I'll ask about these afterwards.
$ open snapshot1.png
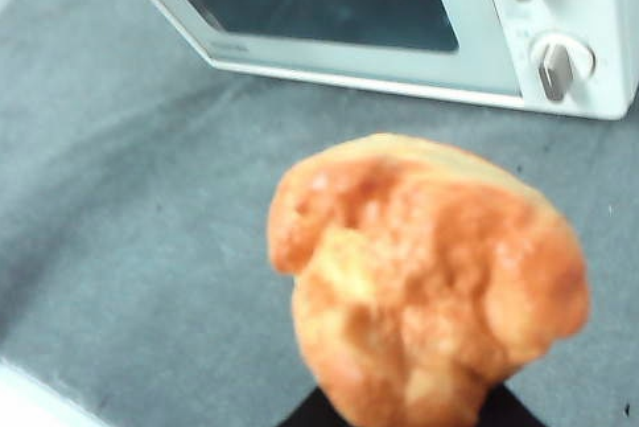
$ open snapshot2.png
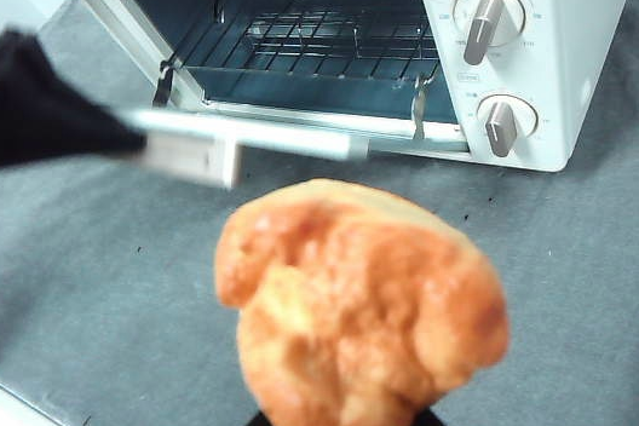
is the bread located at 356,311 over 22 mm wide yes
